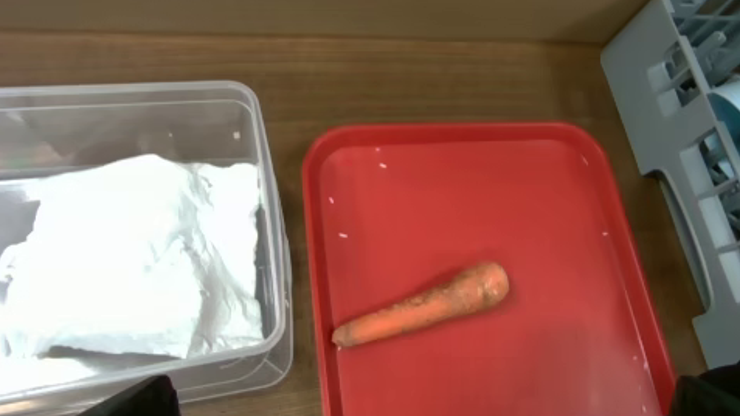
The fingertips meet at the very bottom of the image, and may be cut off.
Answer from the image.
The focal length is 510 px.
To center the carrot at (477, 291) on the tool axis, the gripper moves 3.9 centimetres to the right and 15.0 centimetres down.
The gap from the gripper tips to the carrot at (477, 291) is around 30.5 centimetres.
